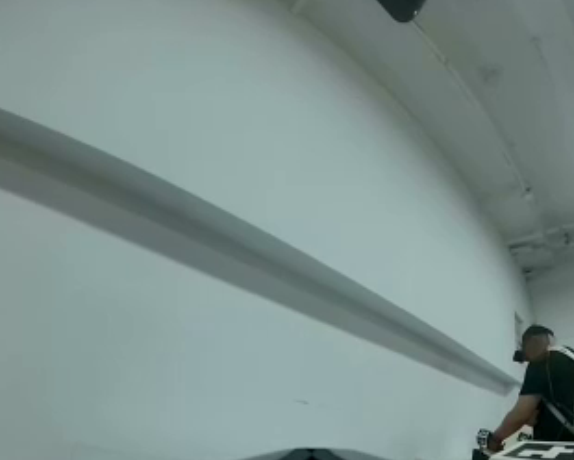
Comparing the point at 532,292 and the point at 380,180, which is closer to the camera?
the point at 380,180

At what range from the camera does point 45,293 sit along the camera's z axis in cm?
59.9

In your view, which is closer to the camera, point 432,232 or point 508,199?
point 432,232

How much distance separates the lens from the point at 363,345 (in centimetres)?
115.2

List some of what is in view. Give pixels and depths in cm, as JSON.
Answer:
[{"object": "person", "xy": [549, 392], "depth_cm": 78.8}]

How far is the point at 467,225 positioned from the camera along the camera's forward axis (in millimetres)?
2056

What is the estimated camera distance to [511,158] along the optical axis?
78.05 inches

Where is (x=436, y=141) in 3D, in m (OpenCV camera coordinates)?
(1.193, -0.772, 2.171)

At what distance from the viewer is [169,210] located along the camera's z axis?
2.889 feet

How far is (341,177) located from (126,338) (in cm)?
102.8

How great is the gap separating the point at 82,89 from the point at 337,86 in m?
1.197

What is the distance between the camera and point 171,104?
2.891 ft

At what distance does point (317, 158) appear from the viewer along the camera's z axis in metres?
1.188

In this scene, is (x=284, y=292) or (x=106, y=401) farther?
(x=284, y=292)

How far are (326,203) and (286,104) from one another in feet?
1.498

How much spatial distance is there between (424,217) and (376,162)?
0.472 m

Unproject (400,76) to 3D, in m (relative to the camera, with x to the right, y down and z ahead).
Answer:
(0.785, -1.137, 1.914)

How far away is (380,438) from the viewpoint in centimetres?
102.3
